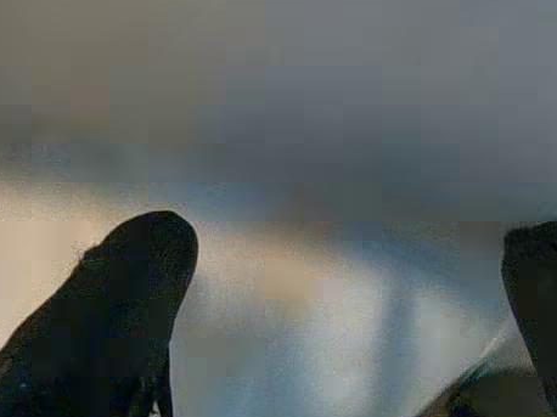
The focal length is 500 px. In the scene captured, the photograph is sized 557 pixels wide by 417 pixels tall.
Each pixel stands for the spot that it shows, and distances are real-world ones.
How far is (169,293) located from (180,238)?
1.3 cm

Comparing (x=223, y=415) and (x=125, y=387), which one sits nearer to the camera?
(x=125, y=387)

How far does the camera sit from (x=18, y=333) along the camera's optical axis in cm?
6.7

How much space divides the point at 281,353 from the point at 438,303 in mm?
62

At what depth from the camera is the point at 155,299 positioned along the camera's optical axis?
0.079 m

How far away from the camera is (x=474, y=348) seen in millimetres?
197

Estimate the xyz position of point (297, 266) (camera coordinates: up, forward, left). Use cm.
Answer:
(-2.0, 16.7, -0.6)

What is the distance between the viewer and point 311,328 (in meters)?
0.169

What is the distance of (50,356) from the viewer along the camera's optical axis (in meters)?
0.062

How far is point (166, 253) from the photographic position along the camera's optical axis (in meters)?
0.089

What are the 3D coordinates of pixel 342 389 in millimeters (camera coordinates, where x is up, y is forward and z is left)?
(-63, 175, -22)

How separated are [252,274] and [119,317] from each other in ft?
0.314

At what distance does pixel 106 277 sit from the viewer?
0.244 ft

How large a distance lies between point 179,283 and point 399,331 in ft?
0.364

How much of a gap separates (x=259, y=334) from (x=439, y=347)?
7.3 cm

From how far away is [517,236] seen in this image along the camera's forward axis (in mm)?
97

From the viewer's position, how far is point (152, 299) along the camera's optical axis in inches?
3.08

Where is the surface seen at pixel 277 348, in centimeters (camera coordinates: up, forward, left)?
(-4.6, 16.6, 0.0)
